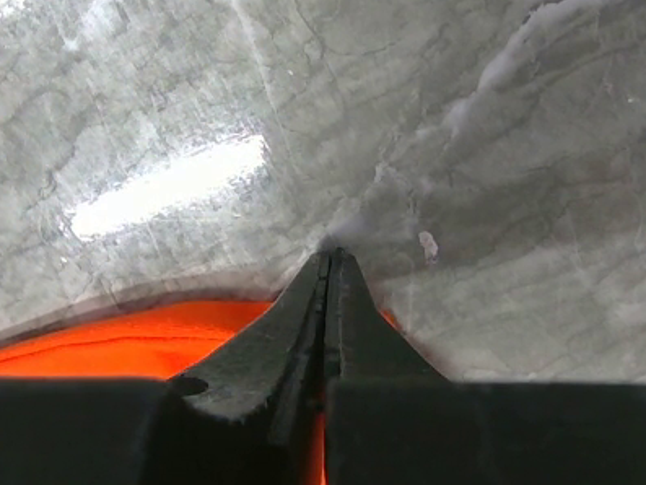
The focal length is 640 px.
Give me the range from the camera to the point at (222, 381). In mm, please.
79 millimeters
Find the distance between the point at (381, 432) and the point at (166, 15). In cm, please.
11 centimeters
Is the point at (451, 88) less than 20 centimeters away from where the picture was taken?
Yes
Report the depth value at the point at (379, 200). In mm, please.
141 millimeters
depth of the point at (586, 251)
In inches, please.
6 inches
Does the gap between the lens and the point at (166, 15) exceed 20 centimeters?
No
